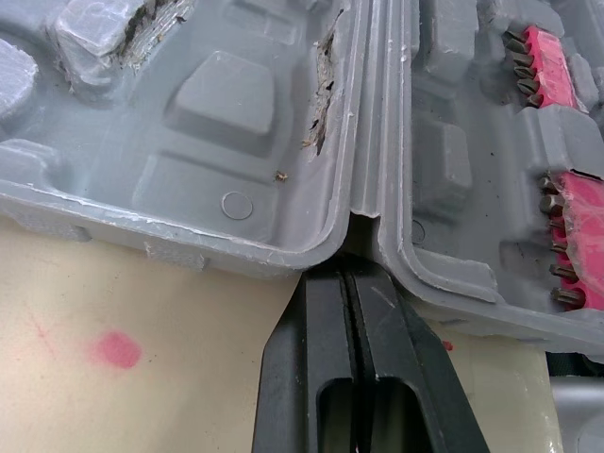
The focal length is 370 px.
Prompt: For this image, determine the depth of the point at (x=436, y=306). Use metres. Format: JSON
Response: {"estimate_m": 0.082}

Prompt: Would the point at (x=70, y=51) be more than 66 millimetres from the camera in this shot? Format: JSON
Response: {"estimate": true}

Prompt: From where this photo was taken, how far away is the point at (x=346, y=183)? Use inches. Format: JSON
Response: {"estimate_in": 3.5}

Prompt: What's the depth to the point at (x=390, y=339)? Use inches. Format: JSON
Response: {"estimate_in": 2.5}

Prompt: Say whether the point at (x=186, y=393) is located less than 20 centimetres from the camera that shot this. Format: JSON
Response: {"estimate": true}

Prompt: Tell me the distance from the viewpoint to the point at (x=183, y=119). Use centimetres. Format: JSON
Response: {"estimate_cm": 10.0}

